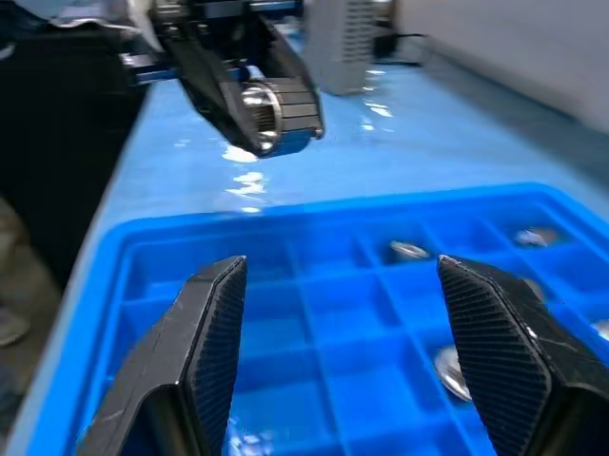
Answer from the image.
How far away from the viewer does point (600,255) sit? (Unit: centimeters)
24.4 centimeters.
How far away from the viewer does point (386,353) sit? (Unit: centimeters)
20.5 centimeters.
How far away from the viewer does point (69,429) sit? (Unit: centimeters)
14.3 centimeters.
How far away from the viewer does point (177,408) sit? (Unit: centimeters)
6.0 centimeters.
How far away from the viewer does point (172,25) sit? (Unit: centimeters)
16.5 centimeters.
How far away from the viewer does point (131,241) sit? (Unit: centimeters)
23.4 centimeters.
